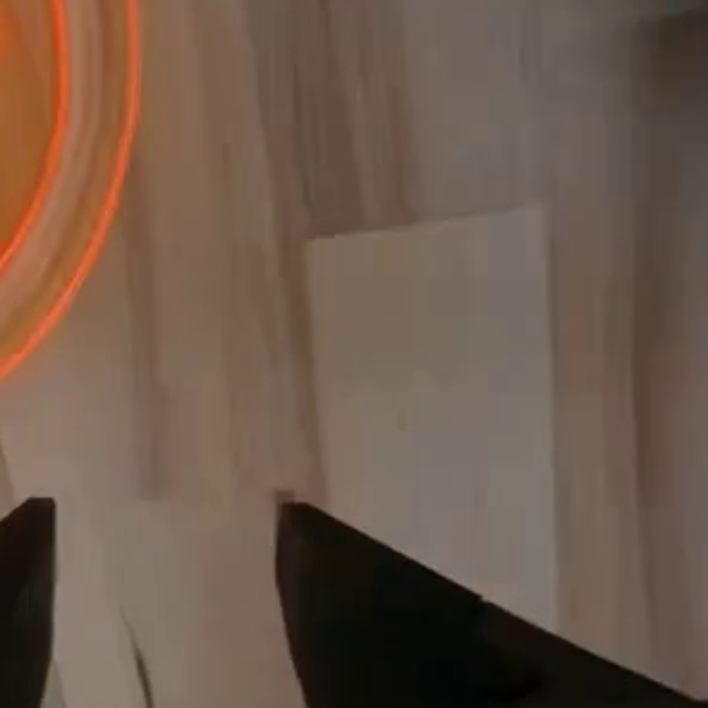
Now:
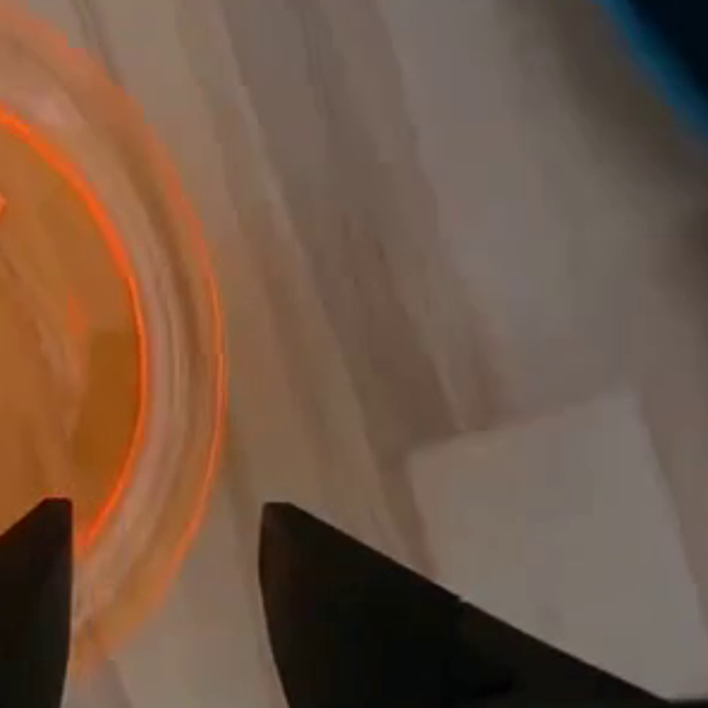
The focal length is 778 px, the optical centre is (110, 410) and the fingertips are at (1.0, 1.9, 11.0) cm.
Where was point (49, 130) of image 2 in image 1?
out of view
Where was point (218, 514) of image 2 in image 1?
[111, 261]
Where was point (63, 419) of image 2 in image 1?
out of view
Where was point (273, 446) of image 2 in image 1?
[178, 200]
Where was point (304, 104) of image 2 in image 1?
out of view
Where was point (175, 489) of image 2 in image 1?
[72, 226]
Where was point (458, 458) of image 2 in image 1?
[358, 248]
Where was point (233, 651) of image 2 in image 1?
[111, 404]
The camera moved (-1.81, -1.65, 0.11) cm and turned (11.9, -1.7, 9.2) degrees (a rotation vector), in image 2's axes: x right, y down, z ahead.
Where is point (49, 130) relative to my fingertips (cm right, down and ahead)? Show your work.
Same point in image 1: out of view, so can't triangulate
Estimated depth: about 15.6 cm
Right of the camera = (x - centre x) * depth / focal length = (49 - 110) * 15.6 / 778 = -1.2 cm
Down from the camera = (y - centre y) * depth / focal length = (130 - 410) * 15.6 / 778 = -5.6 cm
Offset = (right, down, depth) - fingertips = (-1.2, -5.6, 15.6) - (1.0, 1.9, 11.0) = (-2.2, -7.5, 4.6) cm
Between the fingers? no
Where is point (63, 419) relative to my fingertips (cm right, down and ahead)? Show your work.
Same point in image 1: out of view, so can't triangulate
Estimated depth: about 16.4 cm
Right of the camera = (x - centre x) * depth / focal length = (63 - 110) * 16.4 / 778 = -1.0 cm
Down from the camera = (y - centre y) * depth / focal length = (419 - 410) * 16.4 / 778 = 0.2 cm
Offset = (right, down, depth) - fingertips = (-1.0, 0.2, 16.4) - (1.0, 1.9, 11.0) = (-2.0, -1.7, 5.4) cm
Between the fingers? no
